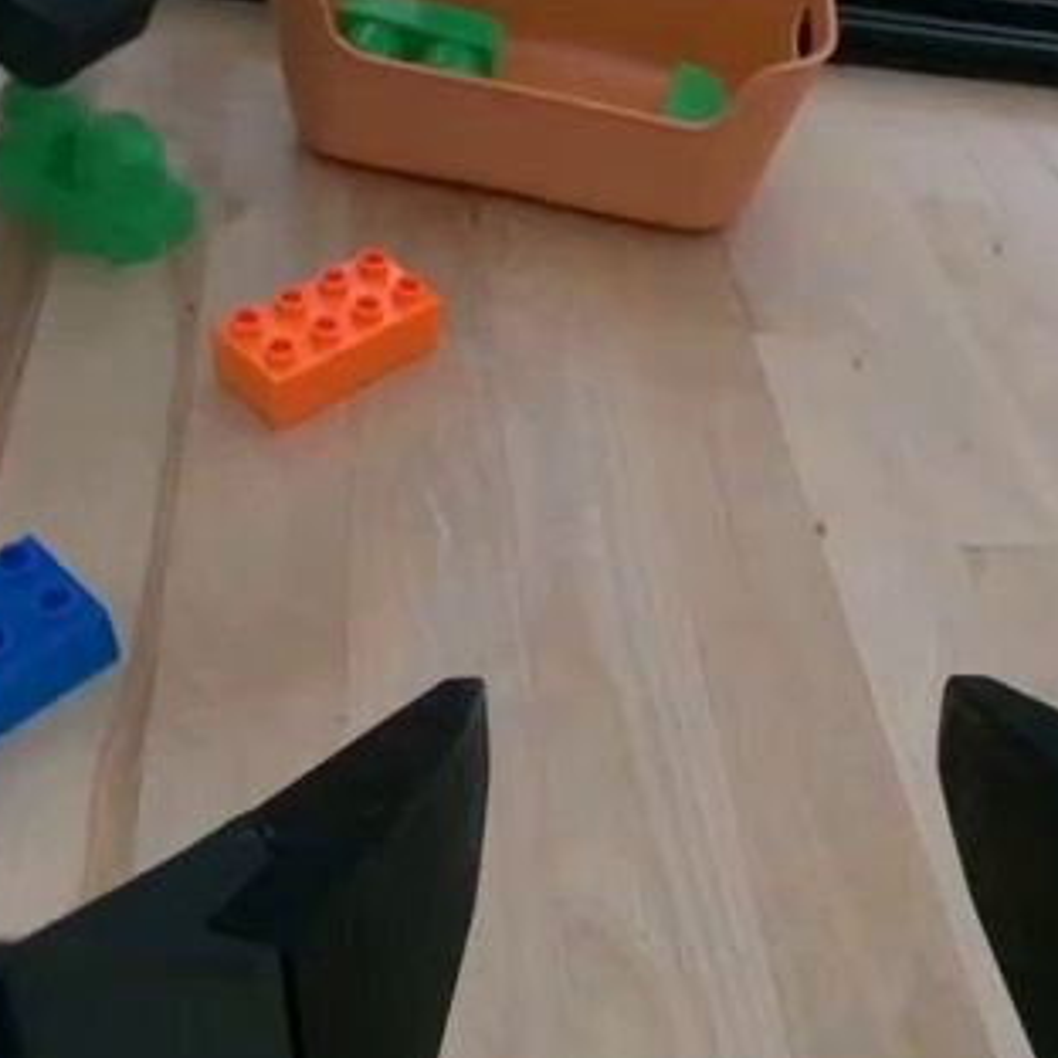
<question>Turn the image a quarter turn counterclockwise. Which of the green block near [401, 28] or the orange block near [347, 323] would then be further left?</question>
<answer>the green block</answer>
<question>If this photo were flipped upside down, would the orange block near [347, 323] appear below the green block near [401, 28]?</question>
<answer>no</answer>
